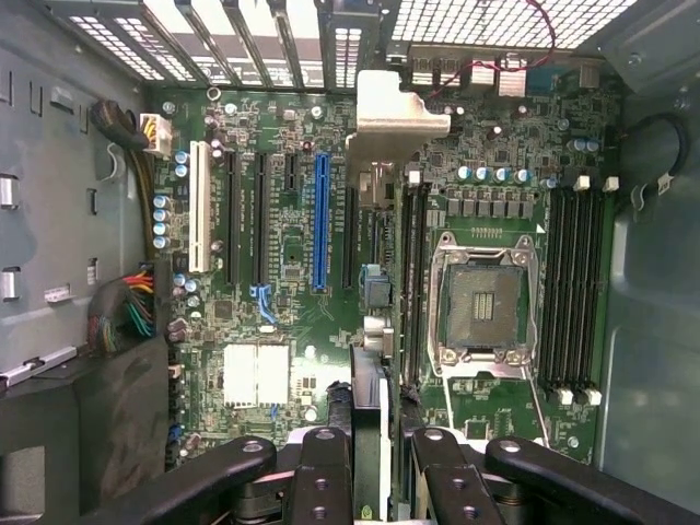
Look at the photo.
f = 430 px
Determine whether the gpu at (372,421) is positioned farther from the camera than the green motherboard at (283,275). no
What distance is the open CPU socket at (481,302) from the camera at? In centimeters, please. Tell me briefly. Roughly 30.3 cm from the viewpoint.
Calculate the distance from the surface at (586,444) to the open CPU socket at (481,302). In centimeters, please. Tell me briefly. They're about 13.4 cm apart.
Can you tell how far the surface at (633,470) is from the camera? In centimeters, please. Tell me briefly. Maybe 27.6 cm.
